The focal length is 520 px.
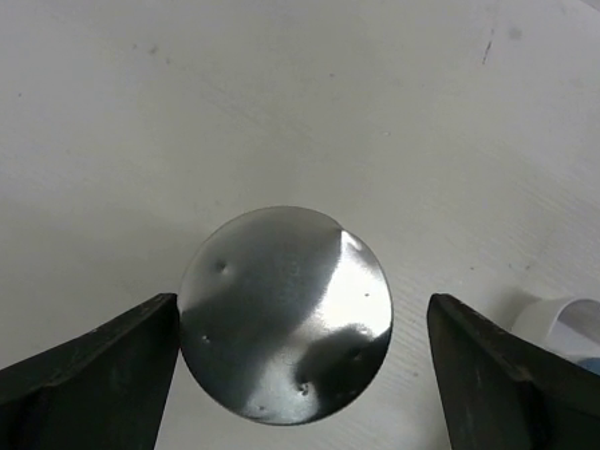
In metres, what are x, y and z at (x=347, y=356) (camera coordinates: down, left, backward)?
(0.034, -0.012, -0.133)

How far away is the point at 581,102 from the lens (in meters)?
0.318

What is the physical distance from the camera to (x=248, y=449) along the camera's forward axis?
268 millimetres

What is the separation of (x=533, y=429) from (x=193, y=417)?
226mm

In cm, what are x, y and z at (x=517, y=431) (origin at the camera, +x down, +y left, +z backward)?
(3.3, -3.5, -8.0)

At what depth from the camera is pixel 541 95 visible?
0.317 metres

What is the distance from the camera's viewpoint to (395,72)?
0.314m

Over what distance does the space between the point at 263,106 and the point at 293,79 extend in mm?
25

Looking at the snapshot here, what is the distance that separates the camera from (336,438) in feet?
0.891

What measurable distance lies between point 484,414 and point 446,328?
0.105ft

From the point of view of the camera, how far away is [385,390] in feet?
0.912

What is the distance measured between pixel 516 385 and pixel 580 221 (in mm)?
260

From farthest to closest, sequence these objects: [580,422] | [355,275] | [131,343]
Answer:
[355,275] → [131,343] → [580,422]

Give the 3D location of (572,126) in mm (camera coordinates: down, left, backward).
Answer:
(-60, -167, -315)

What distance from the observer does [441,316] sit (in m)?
0.133

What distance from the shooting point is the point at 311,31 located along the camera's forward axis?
0.315 m

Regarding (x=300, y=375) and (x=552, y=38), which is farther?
(x=552, y=38)

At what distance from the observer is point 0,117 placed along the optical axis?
0.294m

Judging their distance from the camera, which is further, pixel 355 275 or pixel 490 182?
pixel 490 182

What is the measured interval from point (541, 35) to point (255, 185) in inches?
8.01

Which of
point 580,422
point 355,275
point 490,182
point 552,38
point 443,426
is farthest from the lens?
point 552,38

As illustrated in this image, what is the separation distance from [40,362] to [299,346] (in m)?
0.060
